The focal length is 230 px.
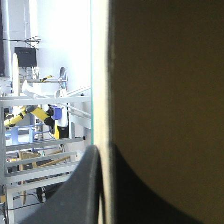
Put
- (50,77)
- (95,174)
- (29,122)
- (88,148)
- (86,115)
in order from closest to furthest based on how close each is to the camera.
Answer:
(95,174)
(88,148)
(86,115)
(50,77)
(29,122)

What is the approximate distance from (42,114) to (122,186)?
4262 mm

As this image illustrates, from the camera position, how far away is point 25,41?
5.50 metres

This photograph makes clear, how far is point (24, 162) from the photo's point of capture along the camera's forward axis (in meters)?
2.87

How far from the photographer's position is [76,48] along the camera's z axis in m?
3.35

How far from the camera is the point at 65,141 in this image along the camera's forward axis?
11.057ft

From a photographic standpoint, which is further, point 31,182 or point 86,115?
point 86,115

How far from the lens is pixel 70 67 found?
11.979 ft

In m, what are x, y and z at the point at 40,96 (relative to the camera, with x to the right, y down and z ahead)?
(-0.754, -0.159, 2.376)

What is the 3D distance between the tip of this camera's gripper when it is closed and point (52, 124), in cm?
382.9

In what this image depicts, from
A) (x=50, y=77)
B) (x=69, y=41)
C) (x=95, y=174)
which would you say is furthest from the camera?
(x=50, y=77)

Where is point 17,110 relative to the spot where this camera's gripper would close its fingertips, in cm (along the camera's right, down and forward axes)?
(-153.1, -5.9, 355.6)

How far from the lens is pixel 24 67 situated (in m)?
5.45

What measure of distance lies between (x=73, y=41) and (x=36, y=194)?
2215mm

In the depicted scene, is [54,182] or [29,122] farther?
[29,122]

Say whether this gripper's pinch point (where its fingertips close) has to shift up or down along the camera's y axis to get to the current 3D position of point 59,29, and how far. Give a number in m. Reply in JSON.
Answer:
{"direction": "up", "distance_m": 1.486}

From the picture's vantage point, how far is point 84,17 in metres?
3.00

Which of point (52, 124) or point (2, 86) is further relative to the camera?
point (2, 86)

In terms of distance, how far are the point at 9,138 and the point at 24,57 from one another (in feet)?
6.51

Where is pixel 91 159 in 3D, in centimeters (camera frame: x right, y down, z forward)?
(-0.9, 2.0, 9.9)

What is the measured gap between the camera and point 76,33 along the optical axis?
3.29m

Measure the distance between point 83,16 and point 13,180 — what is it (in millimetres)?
2224

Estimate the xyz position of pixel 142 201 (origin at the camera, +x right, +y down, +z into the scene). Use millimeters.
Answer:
(9, 26, 70)

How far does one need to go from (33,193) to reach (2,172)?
53.7 cm

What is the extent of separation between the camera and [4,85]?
539.9cm

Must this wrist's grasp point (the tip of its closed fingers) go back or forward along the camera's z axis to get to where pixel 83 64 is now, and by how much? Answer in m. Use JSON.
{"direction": "forward", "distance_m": 3.016}
